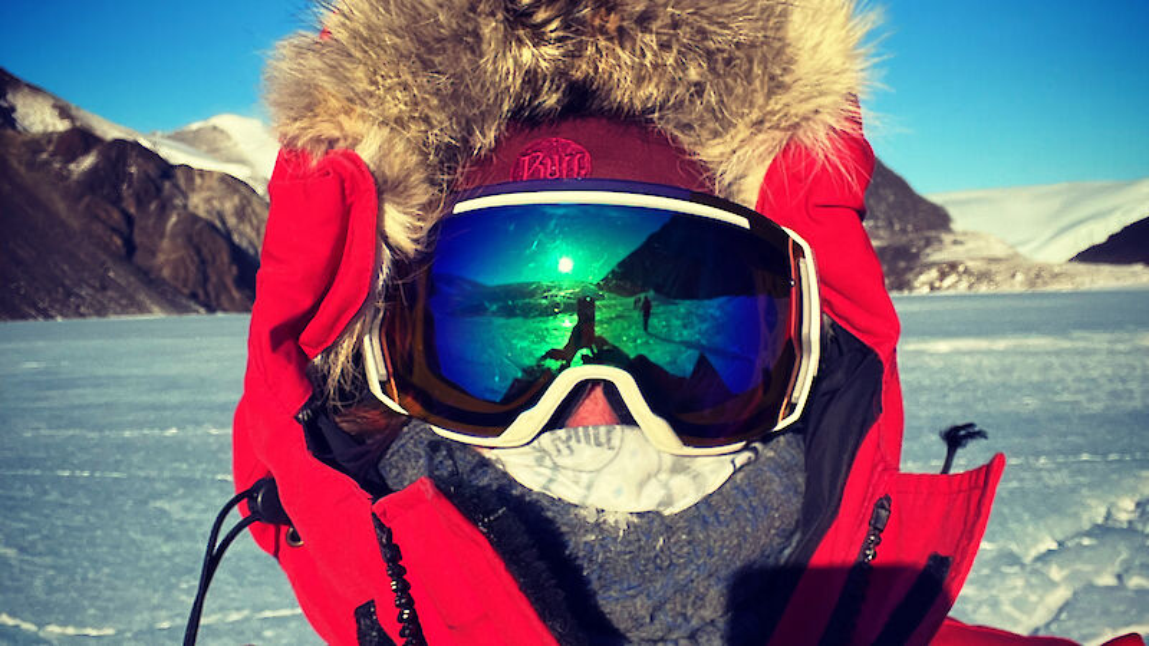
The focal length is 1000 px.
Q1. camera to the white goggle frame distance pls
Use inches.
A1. 15.3

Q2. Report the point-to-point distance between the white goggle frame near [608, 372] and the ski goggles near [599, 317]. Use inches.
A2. 0.8

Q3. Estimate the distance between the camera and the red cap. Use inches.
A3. 15.5

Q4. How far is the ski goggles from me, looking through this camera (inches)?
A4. 15.3

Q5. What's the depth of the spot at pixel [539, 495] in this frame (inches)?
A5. 15.6

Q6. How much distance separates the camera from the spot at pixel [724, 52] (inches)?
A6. 14.9

